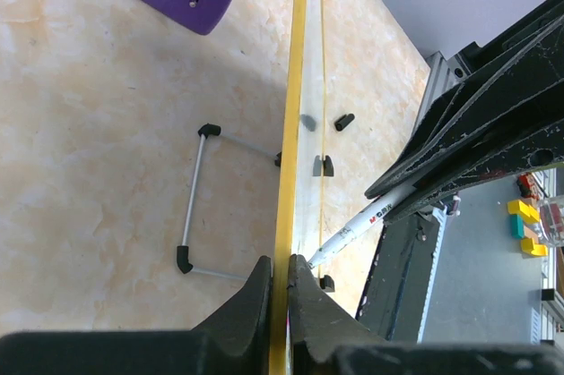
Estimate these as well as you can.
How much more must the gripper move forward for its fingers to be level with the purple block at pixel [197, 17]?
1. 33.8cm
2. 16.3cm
1
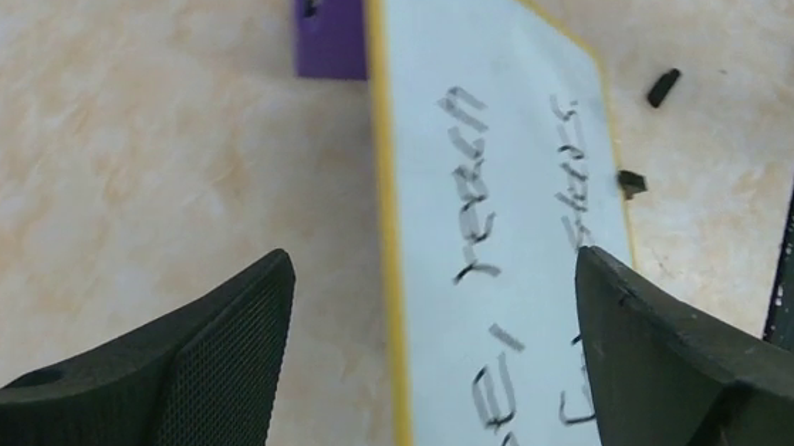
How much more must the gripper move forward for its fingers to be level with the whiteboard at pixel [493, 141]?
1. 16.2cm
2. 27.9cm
1
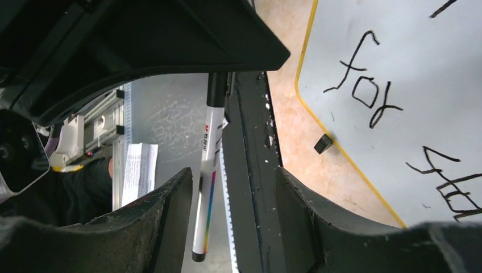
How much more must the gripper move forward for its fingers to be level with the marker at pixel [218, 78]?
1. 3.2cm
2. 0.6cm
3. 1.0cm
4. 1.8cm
1
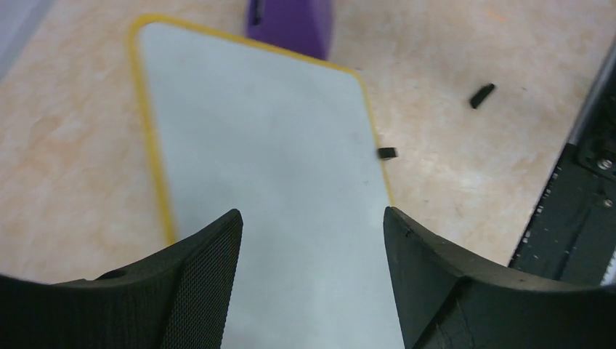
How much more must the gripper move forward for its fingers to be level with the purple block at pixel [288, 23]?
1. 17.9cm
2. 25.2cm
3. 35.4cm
2
